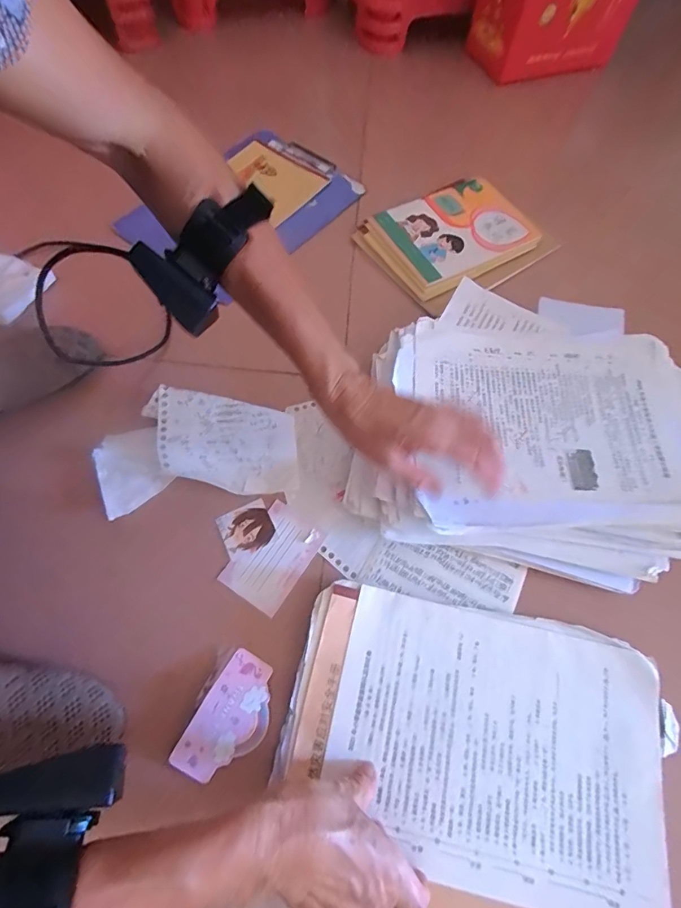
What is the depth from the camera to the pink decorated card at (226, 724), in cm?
36.4
